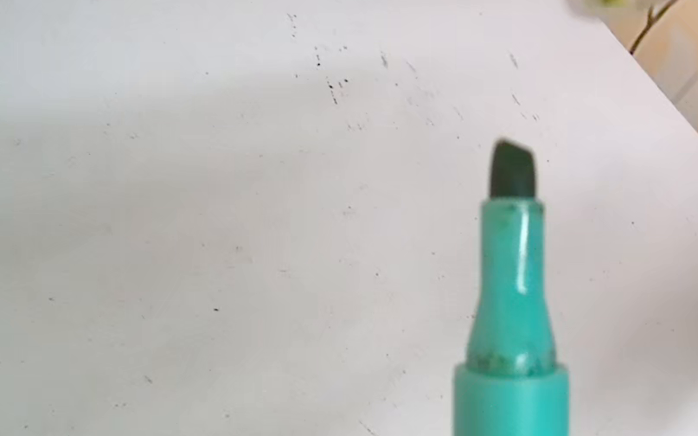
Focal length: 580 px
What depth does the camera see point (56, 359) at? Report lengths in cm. Somewhere near 21.9 cm.
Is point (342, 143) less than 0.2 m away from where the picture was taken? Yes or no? No.
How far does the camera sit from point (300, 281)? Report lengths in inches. Point (300, 281) sits about 10.4 in away.
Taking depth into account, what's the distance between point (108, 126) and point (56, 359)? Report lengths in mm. ~102 mm
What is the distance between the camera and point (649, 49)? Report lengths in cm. Its depth is about 57.1 cm.
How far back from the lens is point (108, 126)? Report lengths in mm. Around 286 mm.
